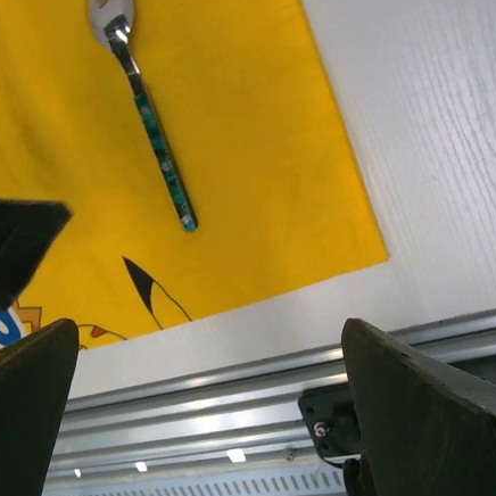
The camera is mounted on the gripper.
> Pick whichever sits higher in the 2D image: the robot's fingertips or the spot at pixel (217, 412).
The robot's fingertips are higher in the 2D image.
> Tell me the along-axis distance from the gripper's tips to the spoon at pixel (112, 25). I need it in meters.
Ignoring sideways offset, the spoon at pixel (112, 25) is ahead of the fingertips along the gripper's axis by 0.269 meters.
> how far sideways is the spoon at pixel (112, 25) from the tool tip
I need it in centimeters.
The lateral offset of the spoon at pixel (112, 25) from the gripper fingertips is 7.6 centimeters left.
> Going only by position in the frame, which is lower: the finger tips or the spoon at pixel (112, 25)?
In the frame, the finger tips appear lower than the spoon at pixel (112, 25).
